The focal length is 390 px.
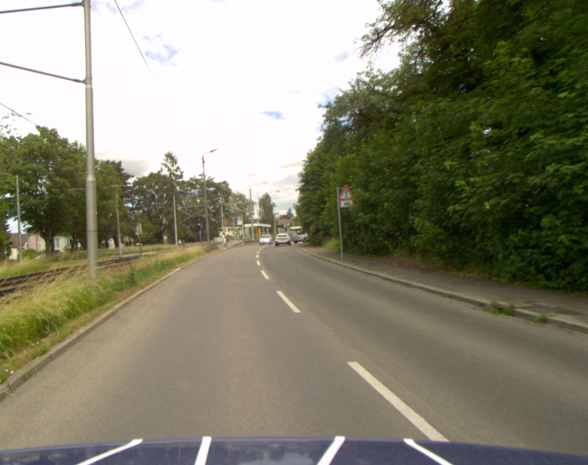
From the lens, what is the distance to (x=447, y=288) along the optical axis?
431 inches

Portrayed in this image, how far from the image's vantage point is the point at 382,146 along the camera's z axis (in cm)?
1822

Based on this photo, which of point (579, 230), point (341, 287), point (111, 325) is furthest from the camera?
point (341, 287)

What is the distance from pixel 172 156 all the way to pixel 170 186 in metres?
5.93

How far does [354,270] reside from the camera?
53.9 ft

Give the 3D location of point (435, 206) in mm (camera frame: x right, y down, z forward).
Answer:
(4156, -778, 13640)

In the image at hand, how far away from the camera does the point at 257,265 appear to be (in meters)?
19.5

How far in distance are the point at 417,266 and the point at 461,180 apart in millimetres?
4194

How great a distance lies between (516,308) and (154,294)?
832 centimetres

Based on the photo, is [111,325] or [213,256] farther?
[213,256]

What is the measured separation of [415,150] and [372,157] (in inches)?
145

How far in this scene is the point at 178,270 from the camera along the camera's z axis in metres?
17.0

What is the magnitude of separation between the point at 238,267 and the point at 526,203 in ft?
39.7

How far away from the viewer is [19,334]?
4662mm

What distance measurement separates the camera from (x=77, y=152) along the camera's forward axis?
1482 inches

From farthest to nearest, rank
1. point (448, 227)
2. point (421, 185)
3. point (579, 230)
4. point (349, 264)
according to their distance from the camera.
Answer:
point (349, 264)
point (421, 185)
point (448, 227)
point (579, 230)

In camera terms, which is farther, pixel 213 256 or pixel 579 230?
pixel 213 256

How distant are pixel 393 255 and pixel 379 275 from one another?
3.32 metres

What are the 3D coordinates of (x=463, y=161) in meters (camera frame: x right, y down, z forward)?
(5.03, -2.22, 13.92)

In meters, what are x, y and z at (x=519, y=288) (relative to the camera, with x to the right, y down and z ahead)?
(4.94, 1.30, 10.43)

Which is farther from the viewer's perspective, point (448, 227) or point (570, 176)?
point (448, 227)

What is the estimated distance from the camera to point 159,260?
1568 centimetres

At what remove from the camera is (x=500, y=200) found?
1033 cm
